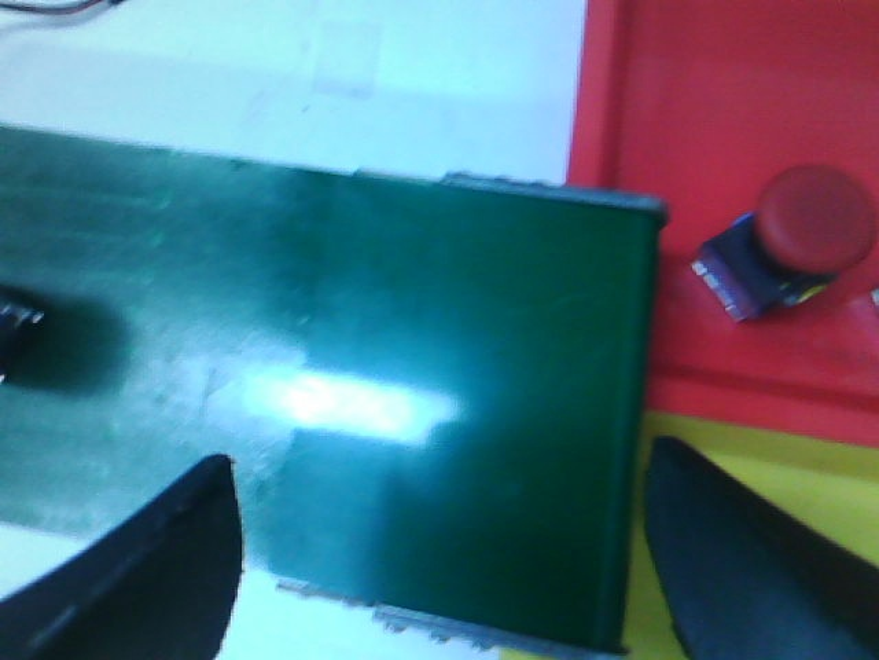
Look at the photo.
Best lateral move for the gripper to clear the red tray located at column 714, row 124: left.
The sideways direction that takes the gripper away from the red button located at column 797, row 241 is left.
